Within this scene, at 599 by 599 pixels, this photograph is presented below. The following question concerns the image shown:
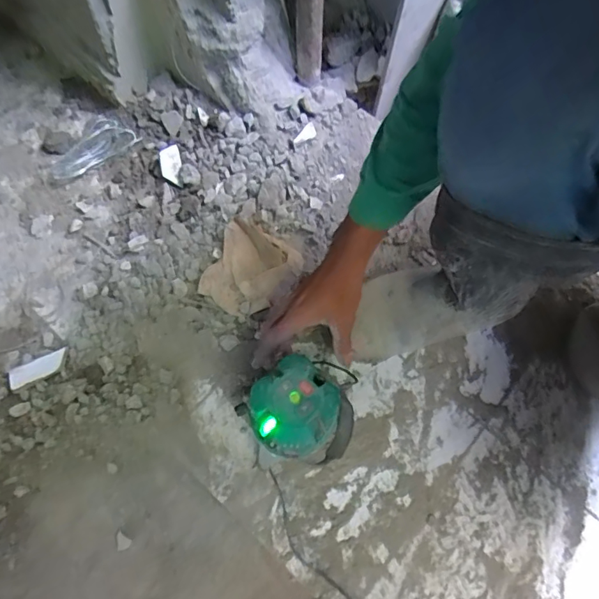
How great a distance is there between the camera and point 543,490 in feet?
2.033

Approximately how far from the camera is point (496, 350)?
0.692 meters

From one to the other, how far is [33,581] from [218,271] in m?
0.439

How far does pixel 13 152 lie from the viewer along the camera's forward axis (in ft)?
2.641

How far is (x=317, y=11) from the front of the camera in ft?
2.514

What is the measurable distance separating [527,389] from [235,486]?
1.371 feet

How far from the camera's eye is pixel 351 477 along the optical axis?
60.8 cm

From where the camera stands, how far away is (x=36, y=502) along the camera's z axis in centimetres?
59.8

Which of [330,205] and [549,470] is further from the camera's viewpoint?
[330,205]

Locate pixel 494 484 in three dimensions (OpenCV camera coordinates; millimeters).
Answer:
(252, 239, 620)

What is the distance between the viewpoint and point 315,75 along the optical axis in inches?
34.59

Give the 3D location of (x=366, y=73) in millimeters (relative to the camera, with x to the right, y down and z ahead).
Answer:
(133, -448, 954)

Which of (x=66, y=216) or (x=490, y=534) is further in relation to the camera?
(x=66, y=216)

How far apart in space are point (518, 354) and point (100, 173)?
2.321ft

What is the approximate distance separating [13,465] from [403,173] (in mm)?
594

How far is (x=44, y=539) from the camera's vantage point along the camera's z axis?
22.90 inches

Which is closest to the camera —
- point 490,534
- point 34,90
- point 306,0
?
point 490,534

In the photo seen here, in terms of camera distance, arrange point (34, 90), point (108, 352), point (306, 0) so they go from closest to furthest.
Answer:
1. point (108, 352)
2. point (306, 0)
3. point (34, 90)

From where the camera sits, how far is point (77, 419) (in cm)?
61.0

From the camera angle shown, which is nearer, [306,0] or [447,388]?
[447,388]

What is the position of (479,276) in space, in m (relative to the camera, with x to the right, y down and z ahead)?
(0.191, -0.025, 0.507)

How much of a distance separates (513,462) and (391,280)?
0.286 metres

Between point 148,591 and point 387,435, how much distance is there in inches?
13.39
